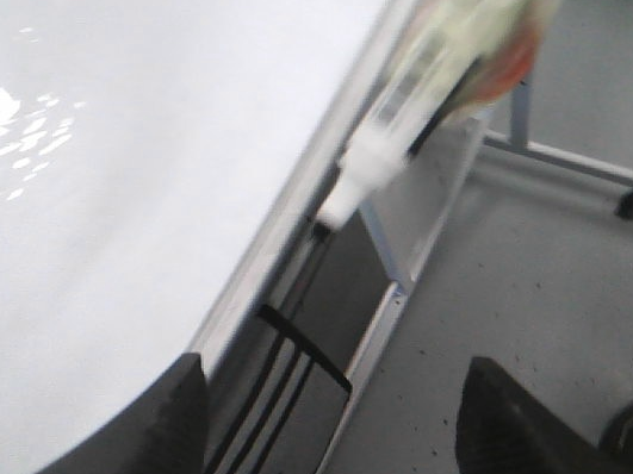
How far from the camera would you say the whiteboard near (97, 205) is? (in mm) 289 millimetres.
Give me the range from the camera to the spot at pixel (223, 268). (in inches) 12.9 inches.
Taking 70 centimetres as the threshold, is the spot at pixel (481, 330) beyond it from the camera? Yes.
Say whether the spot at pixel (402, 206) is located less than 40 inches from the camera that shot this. Yes.
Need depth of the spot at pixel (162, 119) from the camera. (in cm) 30.4 centimetres.
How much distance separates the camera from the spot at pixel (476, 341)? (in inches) 43.5 inches.
